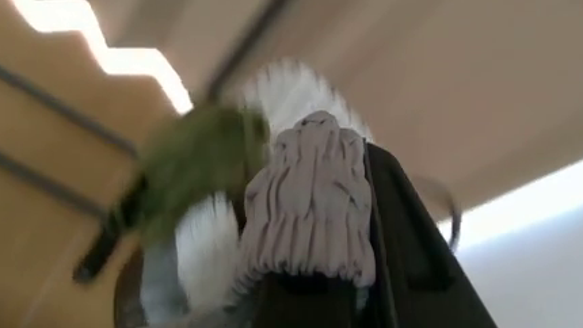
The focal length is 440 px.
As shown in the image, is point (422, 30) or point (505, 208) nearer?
point (422, 30)

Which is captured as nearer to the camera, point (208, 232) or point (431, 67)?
point (208, 232)

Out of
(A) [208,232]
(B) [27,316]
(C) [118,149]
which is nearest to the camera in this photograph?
(A) [208,232]

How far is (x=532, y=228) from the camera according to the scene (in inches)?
38.19

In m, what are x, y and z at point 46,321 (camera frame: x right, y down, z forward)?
(-0.396, 0.257, 0.727)

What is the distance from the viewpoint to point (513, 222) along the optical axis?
1.017 m

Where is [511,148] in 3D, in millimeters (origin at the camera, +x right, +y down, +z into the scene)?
(522, -37, 1006)

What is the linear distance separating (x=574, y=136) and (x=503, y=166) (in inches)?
7.43

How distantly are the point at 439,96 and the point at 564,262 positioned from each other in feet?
1.435

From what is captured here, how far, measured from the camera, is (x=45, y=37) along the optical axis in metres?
0.901

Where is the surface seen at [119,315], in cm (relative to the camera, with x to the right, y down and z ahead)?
(-28.8, 25.6, 75.3)

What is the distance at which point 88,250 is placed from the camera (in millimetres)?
778

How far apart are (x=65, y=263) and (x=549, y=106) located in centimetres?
100.4

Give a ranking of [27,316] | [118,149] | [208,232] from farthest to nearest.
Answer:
1. [118,149]
2. [27,316]
3. [208,232]

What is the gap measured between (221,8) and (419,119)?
50.4 cm

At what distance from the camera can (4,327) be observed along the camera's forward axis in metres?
0.696

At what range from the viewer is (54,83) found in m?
0.875

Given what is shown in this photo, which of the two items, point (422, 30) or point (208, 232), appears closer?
point (208, 232)

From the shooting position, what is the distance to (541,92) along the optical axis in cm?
90.7

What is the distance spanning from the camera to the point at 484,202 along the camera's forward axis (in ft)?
3.545

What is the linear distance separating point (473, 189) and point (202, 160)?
867 mm

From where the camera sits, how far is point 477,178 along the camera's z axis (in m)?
1.095

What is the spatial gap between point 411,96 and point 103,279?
728 mm
